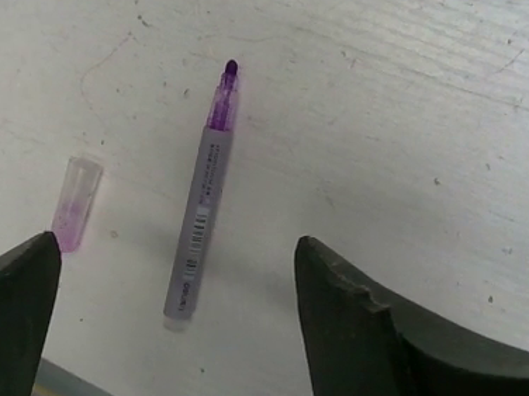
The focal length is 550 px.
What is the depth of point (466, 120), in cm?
18.1
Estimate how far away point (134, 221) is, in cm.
22.7
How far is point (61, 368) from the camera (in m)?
0.248
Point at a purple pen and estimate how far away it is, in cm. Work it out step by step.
Position in the image: (215, 145)
Endpoints: (175, 328), (234, 61)
Size in pixels = √((234 - 175)² + (328 - 61)²) = 273 px
Real size ≈ 10.9 cm
Distance from the camera = focal length · real size / size in pixels = 550 · 10.9 / 273 = 22.0 cm
